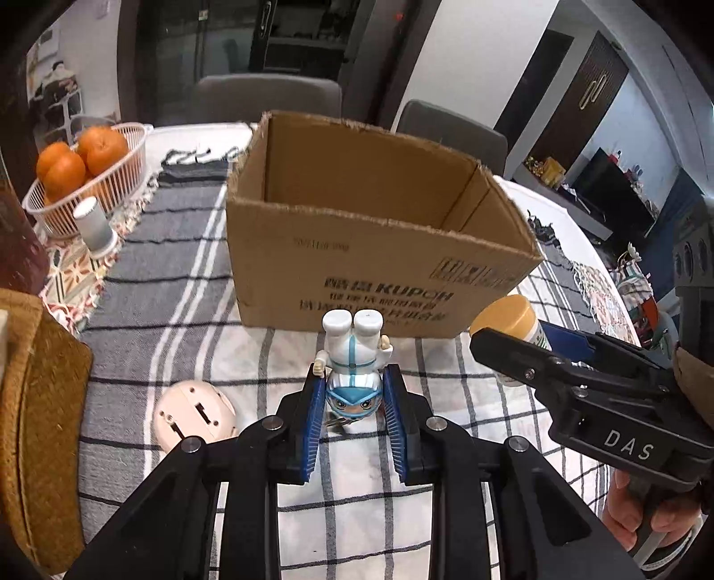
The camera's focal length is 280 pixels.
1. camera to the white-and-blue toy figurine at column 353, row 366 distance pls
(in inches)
4.2in
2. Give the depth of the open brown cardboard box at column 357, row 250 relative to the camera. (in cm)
16.4cm
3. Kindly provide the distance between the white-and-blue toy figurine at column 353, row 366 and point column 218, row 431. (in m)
0.132m
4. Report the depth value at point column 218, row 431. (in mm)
165mm
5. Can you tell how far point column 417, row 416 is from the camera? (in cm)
8.3cm
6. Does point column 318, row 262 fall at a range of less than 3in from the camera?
No
